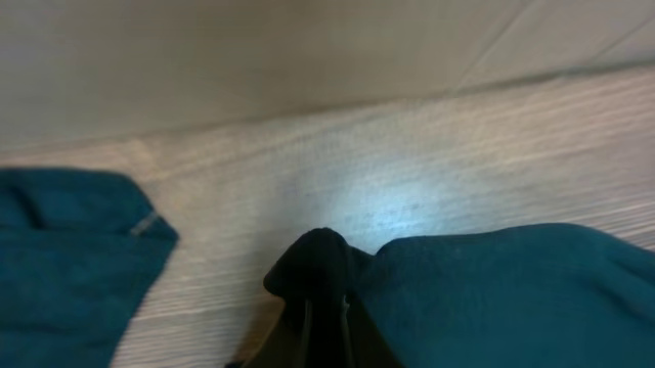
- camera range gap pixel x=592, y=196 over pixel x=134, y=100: 6.6 cm
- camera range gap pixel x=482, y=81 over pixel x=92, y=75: 10.8 cm
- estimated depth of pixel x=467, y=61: 25.4 cm
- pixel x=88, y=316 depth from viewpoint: 25.6 cm
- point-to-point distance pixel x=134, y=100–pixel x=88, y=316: 17.2 cm
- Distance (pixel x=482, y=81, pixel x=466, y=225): 13.0 cm
